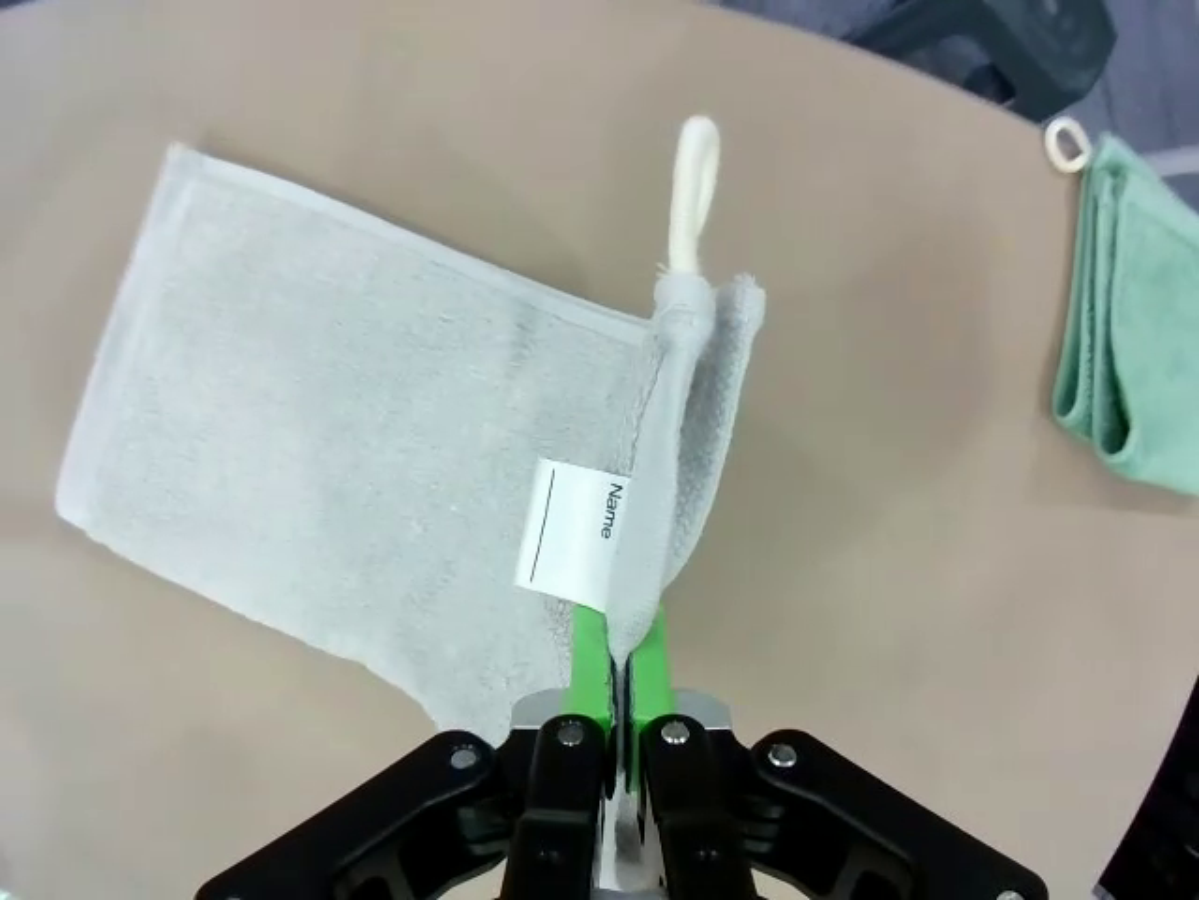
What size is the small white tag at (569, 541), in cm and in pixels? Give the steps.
True size: about 2.8 cm
Endpoints: (558, 598), (584, 467)
Size in pixels = sqrt((584 - 558)^2 + (598 - 467)^2) = 134 px
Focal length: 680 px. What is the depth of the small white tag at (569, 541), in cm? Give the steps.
Distance from the camera = focal length * true size / size in pixels = 680 * 2.8 / 134 = 14.2 cm
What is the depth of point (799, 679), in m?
0.312
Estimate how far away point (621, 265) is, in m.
0.266
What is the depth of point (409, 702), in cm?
29.3
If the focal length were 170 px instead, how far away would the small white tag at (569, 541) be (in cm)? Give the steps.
Distance from the camera = focal length * true size / size in pixels = 170 * 2.8 / 134 = 3.6 cm
